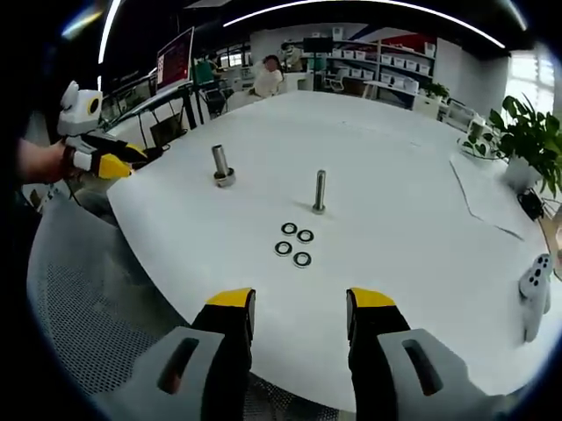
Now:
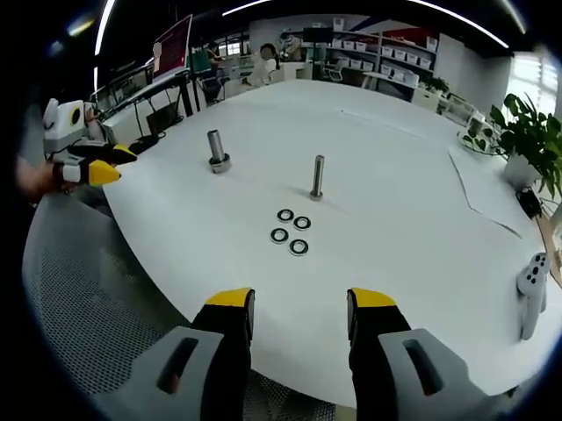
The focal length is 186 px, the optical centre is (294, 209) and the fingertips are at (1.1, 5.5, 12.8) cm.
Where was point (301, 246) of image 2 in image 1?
[304, 259]
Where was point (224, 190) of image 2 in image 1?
[228, 204]
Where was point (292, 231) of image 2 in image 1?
[296, 244]
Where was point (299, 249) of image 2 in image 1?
[302, 261]
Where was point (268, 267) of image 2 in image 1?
[272, 279]
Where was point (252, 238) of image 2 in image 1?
[256, 250]
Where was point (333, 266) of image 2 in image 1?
[335, 276]
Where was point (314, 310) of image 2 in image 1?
[316, 318]
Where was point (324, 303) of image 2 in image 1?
[324, 311]
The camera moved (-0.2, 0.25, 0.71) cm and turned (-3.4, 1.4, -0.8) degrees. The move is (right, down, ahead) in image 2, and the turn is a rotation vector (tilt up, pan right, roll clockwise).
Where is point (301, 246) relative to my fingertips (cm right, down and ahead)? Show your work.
In image 1: (304, 259)
Lens distortion: small
Without the rotation = (304, 259) rotated by (3.4, -1.4, 0.8) degrees = (299, 247)
Parallax in x = 299 - 301 = -2 px, too small to triangulate
Estimated depth ≈ 19.0 cm
Right of the camera = (x - centre x) * depth / focal length = (301 - 294) * 19.0 / 186 = 0.7 cm
Down from the camera = (y - centre y) * depth / focal length = (246 - 209) * 19.0 / 186 = 3.8 cm
From the fingertips = (right, down, depth) - fingertips = (0.7, 3.8, 19.0) - (1.1, 5.5, 12.8) = (-0.4, -1.7, 6.2) cm
If I closed now, would that point be between the fingertips? no
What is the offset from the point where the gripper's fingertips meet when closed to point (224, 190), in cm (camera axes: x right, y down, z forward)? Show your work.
In image 1: (228, 204)
Lens distortion: small
Without the rotation = (228, 204) rotated by (3.4, -1.4, 0.8) degrees = (223, 192)
Parallax in y = 192 - 190 = 2 px, too small to triangulate
Estimated depth ≈ 25.2 cm
Right of the camera ≈ -10.0 cm
Down from the camera ≈ -2.7 cm
From the fingertips = (right, down, depth) - fingertips = (-10.0, -2.7, 25.2) - (1.1, 5.5, 12.8) = (-11.1, -8.2, 12.4) cm
If I closed now, would that point be between the fingertips? no
